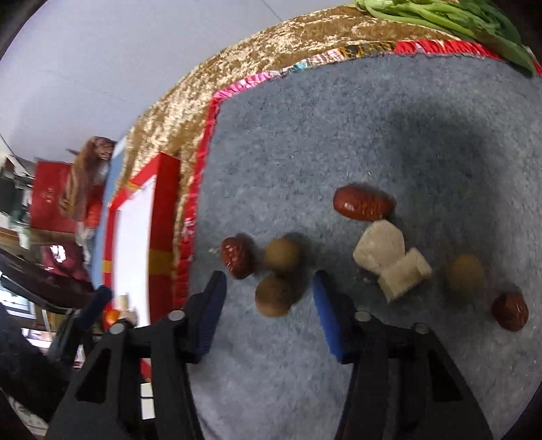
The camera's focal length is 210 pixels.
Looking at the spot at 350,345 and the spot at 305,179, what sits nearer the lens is the spot at 350,345.
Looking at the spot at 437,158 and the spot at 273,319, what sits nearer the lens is the spot at 437,158.
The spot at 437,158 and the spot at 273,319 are 13 cm apart.
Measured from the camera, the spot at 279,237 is 13 cm away.
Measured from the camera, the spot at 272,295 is 11 cm away.
